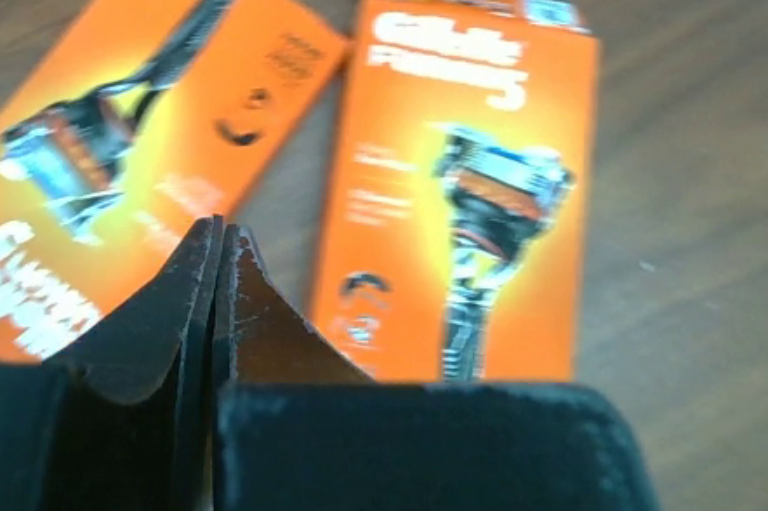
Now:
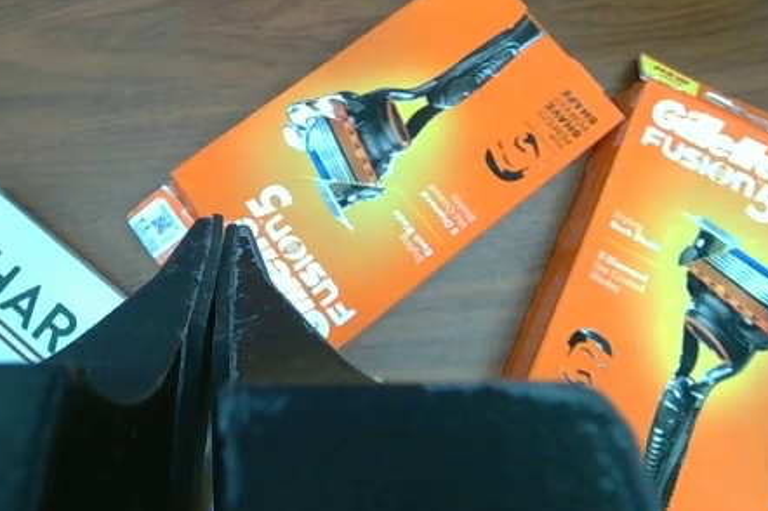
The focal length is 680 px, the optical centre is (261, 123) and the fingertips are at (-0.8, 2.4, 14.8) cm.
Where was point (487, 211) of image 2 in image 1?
[232, 183]
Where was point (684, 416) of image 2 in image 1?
[473, 328]
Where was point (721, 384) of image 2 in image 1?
[502, 285]
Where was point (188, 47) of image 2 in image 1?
out of view
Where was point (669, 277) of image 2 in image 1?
[427, 193]
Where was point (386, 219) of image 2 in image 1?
[130, 224]
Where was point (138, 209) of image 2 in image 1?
out of view
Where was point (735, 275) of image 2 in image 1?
[493, 171]
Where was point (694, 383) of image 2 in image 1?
[475, 292]
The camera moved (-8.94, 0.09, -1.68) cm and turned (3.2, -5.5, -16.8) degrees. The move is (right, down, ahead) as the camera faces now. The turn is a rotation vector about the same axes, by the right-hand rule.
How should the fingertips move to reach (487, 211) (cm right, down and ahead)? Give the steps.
Same point in image 1: (232, 183)
Lens distortion: small
Without the rotation = (232, 183) rotated by (-3.2, 5.5, 16.8) degrees = (275, 219)
Shift in x = 275 − 487 = -212 px
Pixels from centre = 275 − 261 = 14 px
Depth = (focal length × move right − pixels from centre × move ahead) / shift = (680 × (-8.94) − 14 × (-1.68)) / (-212) = (-6079.2 − (-23.52)) / (-212) = -6055.68 / (-212) = 28.6 cm
Right of the camera = (x − centre x) × depth / focal length = (487 − 261) × 28.6 / 680 = 9.5 cm
Down from the camera = (y − centre y) × depth / focal length = (211 − 123) × 28.6 / 680 = 3.7 cm
Offset = (right, down, depth) − fingertips = (9.5, 3.7, 28.6) − (-0.8, 2.4, 14.8) = (10.3, 1.3, 13.8) cm
Would the fingertips close on that exact spot? no
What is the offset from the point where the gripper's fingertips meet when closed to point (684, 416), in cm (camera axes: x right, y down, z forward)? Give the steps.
Same point in image 1: (473, 328)
Lens distortion: small
Without the rotation = (473, 328) rotated by (-3.2, 5.5, 16.8) degrees = (473, 442)
Shift in x = 473 − 684 = -211 px
Pixels from centre = 473 − 261 = 212 px
Depth = (focal length × move right − pixels from centre × move ahead) / shift = (680 × (-8.94) − 212 × (-1.68)) / (-211) = (-6079.2 − (-356.16)) / (-211) = -5723.04 / (-211) = 27.1 cm
Right of the camera ≈ 17.1 cm
Down from the camera ≈ 11.8 cm
Offset = (right, down, depth) − fingertips = (17.1, 11.8, 27.1) − (-0.8, 2.4, 14.8) = (17.9, 9.4, 12.3) cm
Would the fingertips close on that exact spot? no
